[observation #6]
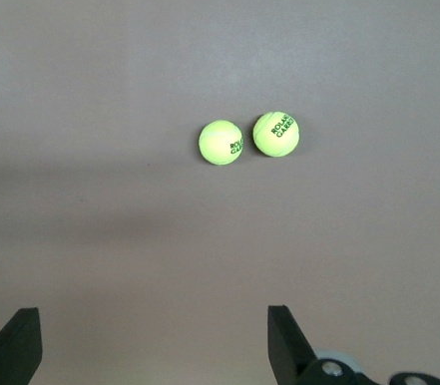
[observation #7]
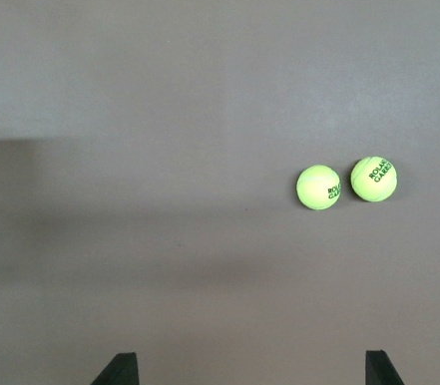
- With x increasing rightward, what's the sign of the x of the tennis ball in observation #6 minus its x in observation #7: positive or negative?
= negative
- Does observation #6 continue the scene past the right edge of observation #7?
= yes
